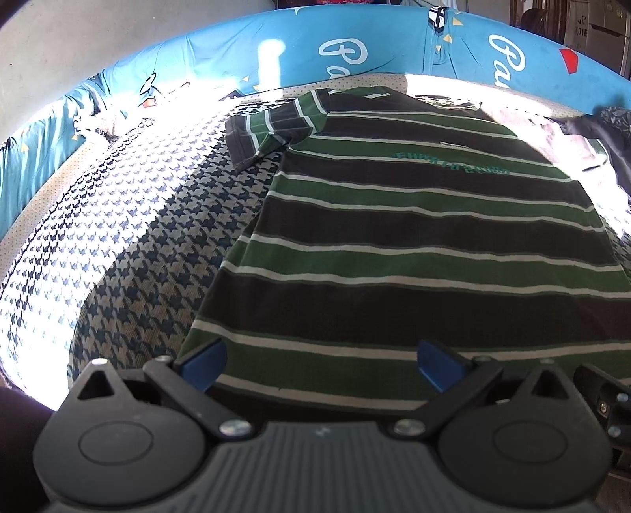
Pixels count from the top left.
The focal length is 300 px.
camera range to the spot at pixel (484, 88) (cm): 39
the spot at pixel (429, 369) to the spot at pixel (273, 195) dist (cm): 20
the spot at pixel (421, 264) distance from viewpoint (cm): 21
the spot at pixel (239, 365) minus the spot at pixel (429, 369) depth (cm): 5
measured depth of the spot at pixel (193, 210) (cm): 29
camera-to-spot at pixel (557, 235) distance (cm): 21
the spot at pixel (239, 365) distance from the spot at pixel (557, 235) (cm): 30
